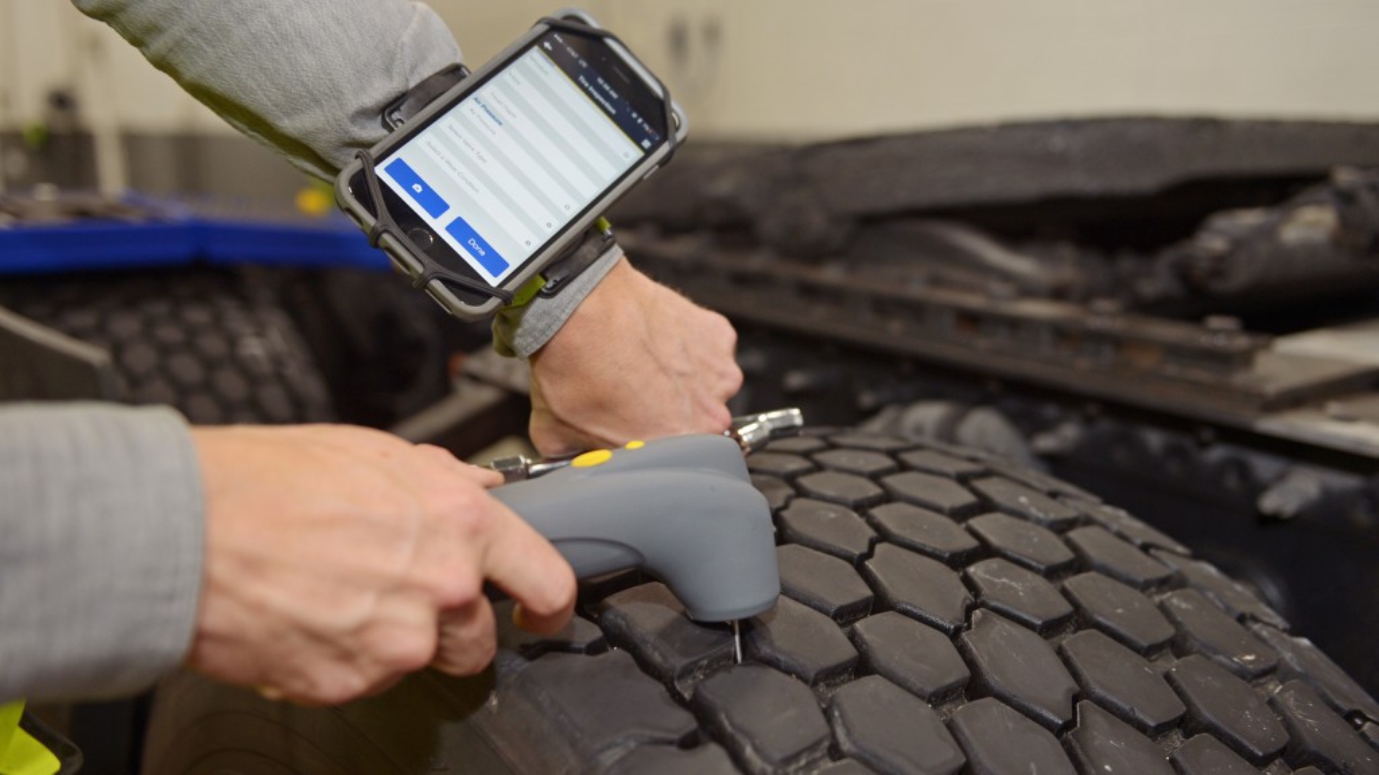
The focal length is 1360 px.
End to end, the smartphone near x=515, y=163 spans about 13.4 cm.
